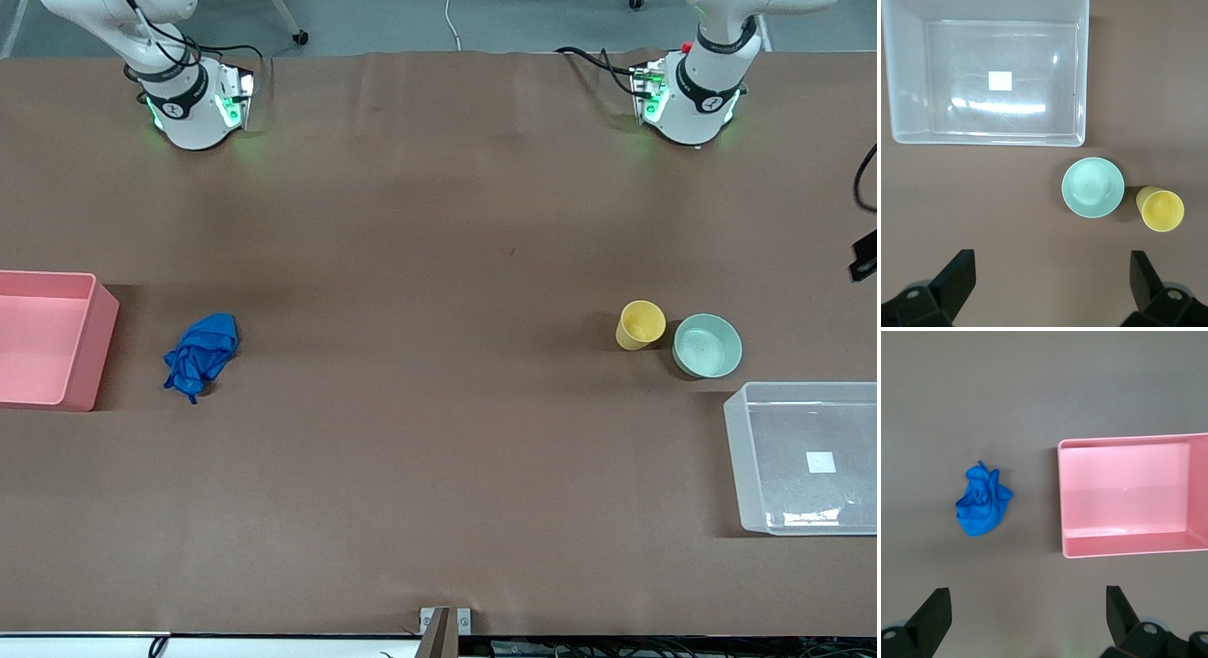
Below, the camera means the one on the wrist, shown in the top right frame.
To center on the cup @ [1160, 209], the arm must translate right.
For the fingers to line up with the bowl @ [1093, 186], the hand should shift 5.9 cm right.
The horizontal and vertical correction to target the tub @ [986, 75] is 15.2 cm left and 20.9 cm up.
